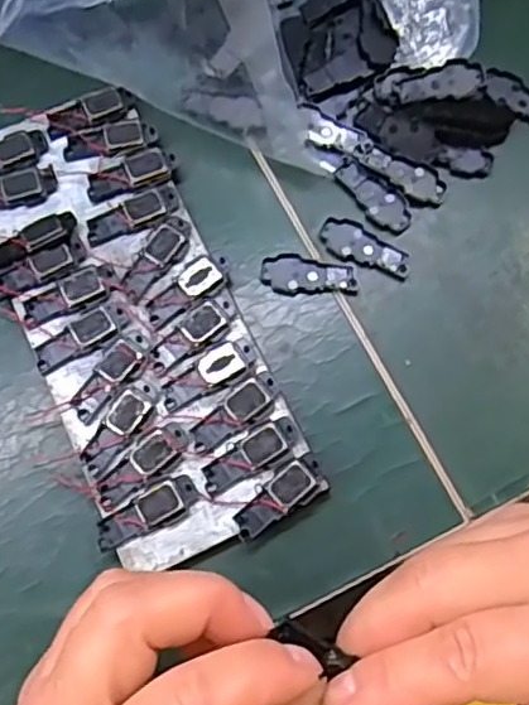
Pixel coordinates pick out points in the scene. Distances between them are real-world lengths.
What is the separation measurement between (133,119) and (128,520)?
0.170 metres

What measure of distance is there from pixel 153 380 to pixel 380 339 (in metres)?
0.091

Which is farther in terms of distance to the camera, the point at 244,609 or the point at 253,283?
the point at 253,283

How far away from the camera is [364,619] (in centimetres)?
20.5

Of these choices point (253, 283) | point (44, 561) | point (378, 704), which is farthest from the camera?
point (253, 283)

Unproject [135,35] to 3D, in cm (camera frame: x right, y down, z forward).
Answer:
(-5.8, -14.2, 33.8)

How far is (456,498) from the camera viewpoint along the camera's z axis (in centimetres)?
27.4

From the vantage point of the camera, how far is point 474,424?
28.5cm

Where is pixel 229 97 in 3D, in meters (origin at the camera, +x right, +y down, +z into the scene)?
(-0.015, -0.112, 0.330)

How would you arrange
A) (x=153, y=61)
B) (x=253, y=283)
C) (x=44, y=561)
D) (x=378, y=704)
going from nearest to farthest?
(x=378, y=704) < (x=44, y=561) < (x=253, y=283) < (x=153, y=61)

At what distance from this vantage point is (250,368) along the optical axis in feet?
0.925

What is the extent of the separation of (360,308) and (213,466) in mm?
88

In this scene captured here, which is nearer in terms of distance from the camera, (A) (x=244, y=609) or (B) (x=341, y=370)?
(A) (x=244, y=609)

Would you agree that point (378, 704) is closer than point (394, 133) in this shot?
Yes

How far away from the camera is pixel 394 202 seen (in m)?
0.313

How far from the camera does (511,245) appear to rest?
30.8 cm

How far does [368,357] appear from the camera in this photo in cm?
29.3

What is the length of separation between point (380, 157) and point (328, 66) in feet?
0.165

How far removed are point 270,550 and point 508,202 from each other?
0.573 ft

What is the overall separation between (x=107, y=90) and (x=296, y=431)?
16.8 centimetres

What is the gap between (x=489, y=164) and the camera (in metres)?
0.319

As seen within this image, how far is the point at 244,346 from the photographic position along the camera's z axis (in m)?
0.285

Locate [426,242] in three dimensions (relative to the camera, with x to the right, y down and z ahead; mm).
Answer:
(67, -45, 308)
